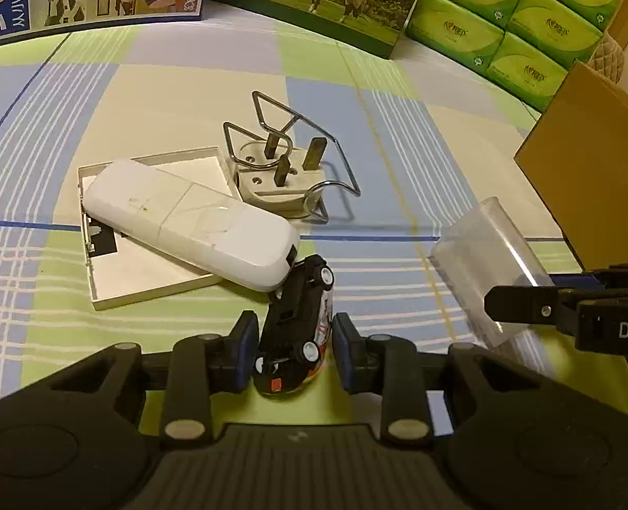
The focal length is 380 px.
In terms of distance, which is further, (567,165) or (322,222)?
(567,165)

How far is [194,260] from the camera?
0.167 m

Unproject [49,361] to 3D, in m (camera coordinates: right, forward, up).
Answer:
(-0.111, 0.129, -0.048)

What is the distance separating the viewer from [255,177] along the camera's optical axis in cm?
20.0

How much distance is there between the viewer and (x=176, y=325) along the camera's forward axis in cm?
16.1

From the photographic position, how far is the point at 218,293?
17.6 cm

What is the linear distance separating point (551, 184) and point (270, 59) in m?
0.289

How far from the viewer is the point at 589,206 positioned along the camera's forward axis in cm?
26.4

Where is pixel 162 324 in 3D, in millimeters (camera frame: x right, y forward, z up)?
(-67, 159, -31)

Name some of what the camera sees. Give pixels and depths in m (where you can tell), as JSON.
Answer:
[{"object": "bent wire holder", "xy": [298, 117]}, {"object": "white remote-like casing", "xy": [190, 222], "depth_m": 0.169}, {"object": "black toy car", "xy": [301, 312], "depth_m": 0.151}]

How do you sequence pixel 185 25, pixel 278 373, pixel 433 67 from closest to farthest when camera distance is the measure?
pixel 278 373 → pixel 185 25 → pixel 433 67

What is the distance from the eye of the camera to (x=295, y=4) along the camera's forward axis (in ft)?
1.203

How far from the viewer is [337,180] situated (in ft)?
0.806

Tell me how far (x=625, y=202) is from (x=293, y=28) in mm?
381

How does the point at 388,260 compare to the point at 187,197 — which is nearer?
the point at 187,197

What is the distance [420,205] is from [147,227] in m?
0.178

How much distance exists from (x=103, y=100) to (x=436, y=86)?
348 mm

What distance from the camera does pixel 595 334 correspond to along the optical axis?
11.7 cm
